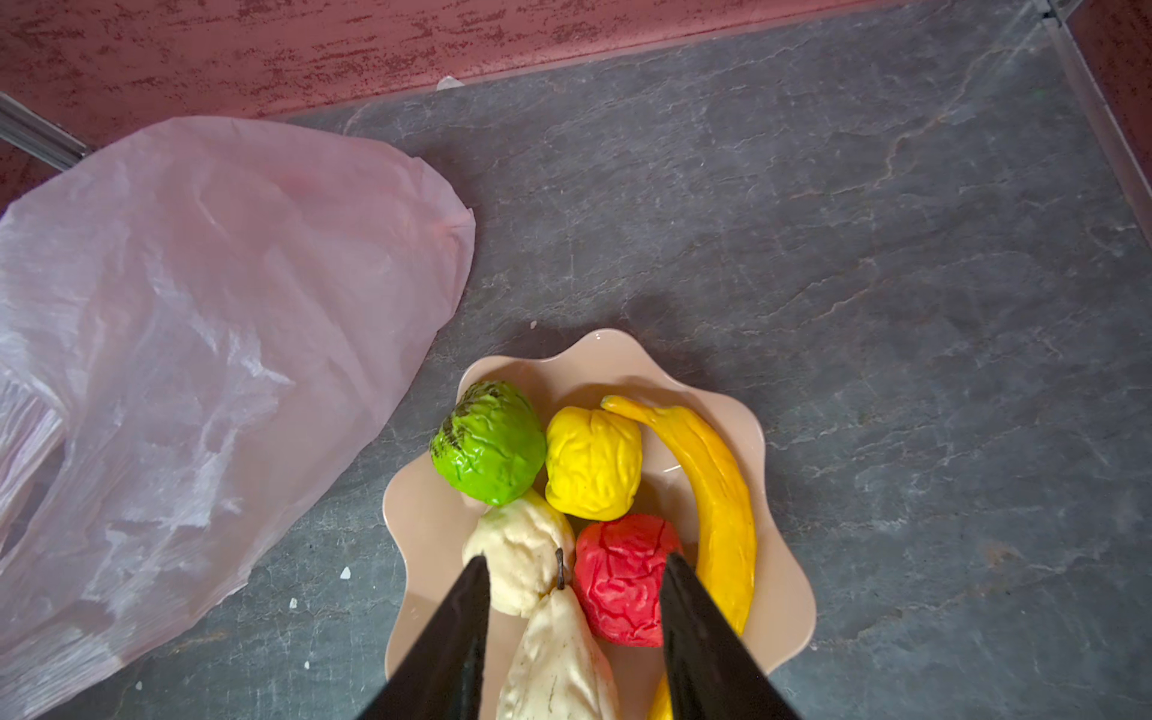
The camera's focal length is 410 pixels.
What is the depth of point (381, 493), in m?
0.339
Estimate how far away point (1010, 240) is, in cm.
30.4
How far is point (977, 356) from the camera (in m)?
0.286
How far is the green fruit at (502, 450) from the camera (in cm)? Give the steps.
True span ≈ 6.0 cm
Opposite edges: (451, 413), (536, 474)
Span in the image = √((536 − 451)² + (474 − 413)²) = 105 px
Depth = focal length × true span ÷ span in the image = 410 × 6.0 ÷ 105 = 23.4 cm
